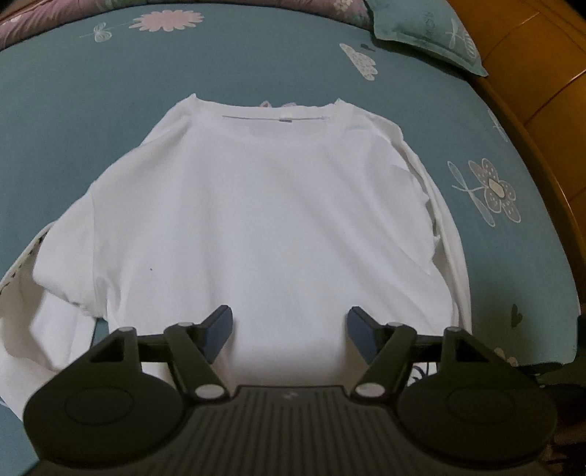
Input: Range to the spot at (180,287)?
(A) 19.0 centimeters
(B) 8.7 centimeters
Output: (A)
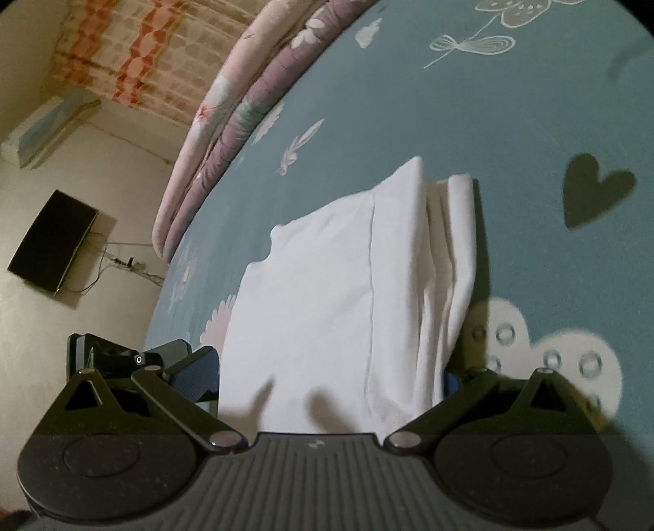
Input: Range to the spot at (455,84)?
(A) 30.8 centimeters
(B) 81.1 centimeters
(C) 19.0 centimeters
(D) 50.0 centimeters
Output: (C)
